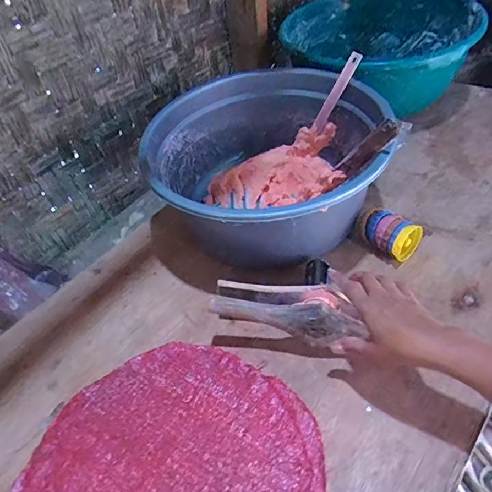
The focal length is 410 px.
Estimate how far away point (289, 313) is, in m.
0.542
